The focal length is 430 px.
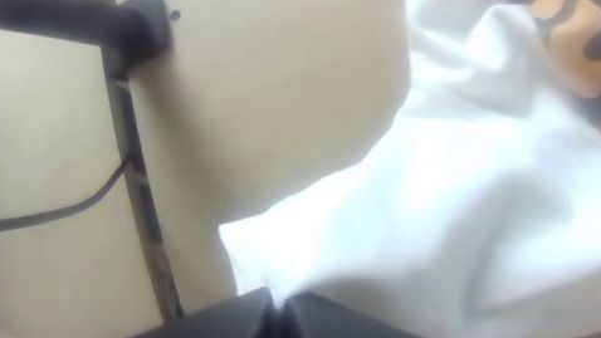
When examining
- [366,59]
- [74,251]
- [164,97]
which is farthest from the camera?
[74,251]

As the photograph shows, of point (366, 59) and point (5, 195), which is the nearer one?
point (366, 59)

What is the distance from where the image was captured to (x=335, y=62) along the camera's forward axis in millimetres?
220

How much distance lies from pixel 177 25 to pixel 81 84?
0.092 metres

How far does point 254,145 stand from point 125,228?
113 mm

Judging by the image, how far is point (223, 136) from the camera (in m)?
0.244

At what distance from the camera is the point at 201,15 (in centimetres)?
24.2

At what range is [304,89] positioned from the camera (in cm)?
22.6

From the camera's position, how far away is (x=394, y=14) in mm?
208

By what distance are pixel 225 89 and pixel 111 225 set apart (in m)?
0.127

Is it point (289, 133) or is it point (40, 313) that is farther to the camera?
point (40, 313)

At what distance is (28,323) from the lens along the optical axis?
1.080ft

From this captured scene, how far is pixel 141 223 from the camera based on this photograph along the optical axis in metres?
0.268

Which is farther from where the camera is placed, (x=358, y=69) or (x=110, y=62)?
(x=110, y=62)

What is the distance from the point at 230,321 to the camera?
75mm

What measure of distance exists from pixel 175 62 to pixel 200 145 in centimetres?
5.4

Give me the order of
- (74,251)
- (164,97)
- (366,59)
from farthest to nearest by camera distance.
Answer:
(74,251) → (164,97) → (366,59)

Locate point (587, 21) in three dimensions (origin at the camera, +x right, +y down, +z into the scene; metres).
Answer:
(0.120, -0.062, 0.144)

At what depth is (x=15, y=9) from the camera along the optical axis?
0.512 ft

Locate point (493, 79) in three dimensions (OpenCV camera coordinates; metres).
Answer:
(0.079, -0.037, 0.162)

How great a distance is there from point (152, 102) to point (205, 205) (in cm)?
7.3

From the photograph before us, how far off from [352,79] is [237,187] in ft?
0.290

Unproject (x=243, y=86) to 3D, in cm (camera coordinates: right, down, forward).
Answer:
(-3.2, -4.6, 23.7)
